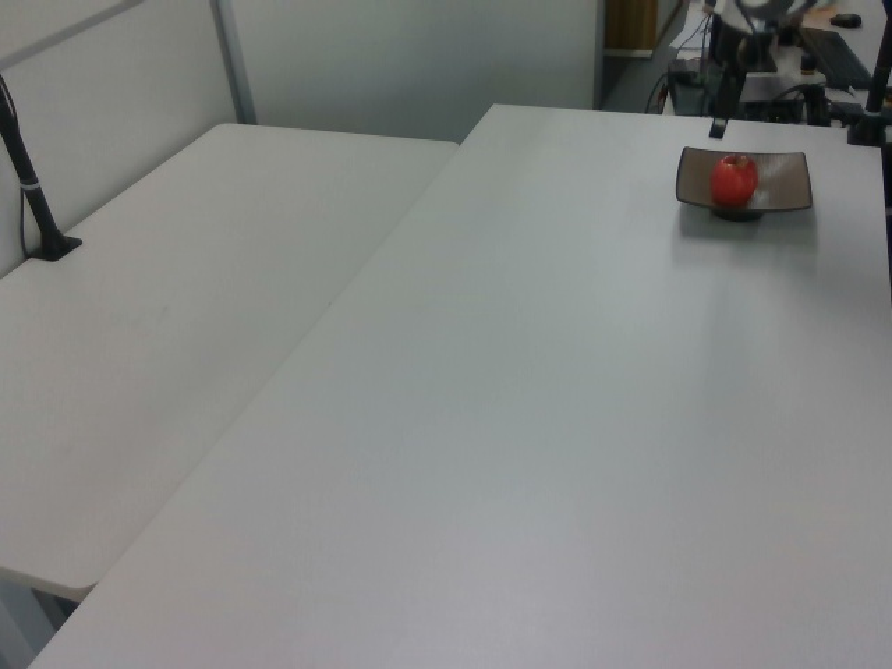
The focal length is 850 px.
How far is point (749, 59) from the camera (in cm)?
125.8
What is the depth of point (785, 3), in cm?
107.1
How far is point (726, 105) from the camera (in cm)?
138.8
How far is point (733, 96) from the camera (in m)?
1.26
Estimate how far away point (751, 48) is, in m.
1.25
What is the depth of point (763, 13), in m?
1.10
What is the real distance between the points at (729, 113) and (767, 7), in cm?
20.8
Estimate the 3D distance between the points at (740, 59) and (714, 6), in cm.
9.1
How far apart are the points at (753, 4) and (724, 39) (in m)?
0.17
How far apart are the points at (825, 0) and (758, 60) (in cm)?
15.0
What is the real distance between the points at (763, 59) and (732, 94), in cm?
7.3
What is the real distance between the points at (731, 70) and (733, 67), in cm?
0.6
